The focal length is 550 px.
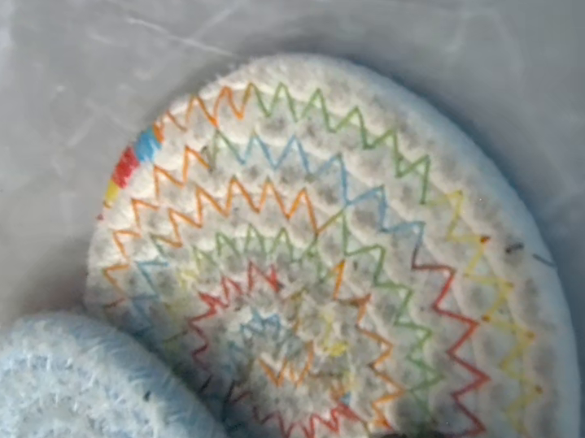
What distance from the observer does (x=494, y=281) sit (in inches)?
3.25

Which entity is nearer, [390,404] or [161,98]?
[390,404]

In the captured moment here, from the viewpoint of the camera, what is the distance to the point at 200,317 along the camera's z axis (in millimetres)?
121

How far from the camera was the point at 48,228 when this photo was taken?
0.150m

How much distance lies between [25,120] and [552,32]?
0.122m

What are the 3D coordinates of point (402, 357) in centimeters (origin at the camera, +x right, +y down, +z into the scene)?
(1.9, 2.2, 9.5)

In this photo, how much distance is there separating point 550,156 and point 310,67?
43 millimetres

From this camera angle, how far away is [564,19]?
73mm

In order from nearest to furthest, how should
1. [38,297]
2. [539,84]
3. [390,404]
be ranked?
[539,84] → [390,404] → [38,297]

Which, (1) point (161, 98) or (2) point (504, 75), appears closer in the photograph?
(2) point (504, 75)

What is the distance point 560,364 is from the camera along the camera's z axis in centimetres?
8.1

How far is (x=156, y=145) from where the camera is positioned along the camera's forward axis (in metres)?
0.117

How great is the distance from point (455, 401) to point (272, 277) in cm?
3.9

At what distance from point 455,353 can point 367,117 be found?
0.128 feet

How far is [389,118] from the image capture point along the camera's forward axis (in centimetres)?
8.7

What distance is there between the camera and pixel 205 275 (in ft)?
0.386

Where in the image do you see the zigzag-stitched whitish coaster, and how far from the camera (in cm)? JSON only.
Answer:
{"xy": [335, 218], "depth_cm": 9.6}

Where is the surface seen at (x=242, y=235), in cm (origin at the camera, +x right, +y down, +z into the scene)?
(-0.8, 0.2, 11.0)
